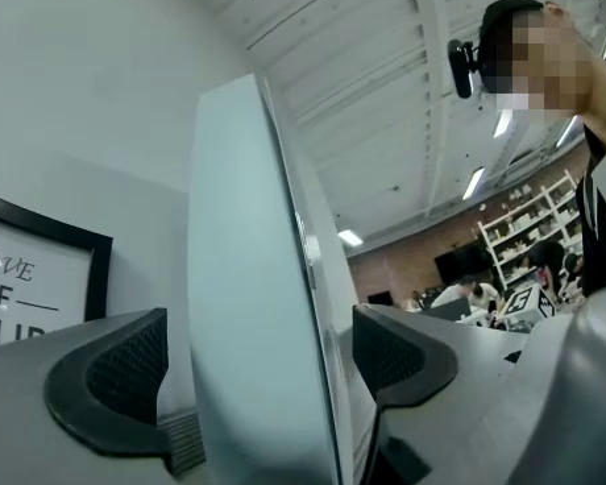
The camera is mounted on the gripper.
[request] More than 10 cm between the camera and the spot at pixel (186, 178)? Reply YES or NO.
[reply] YES
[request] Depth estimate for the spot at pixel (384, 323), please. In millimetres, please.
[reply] 69
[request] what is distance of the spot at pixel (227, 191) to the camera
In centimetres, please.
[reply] 10.1
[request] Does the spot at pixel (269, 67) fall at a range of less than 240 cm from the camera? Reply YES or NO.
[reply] YES
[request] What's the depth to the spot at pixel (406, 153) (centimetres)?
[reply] 247.1
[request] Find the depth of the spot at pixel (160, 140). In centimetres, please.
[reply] 19.7
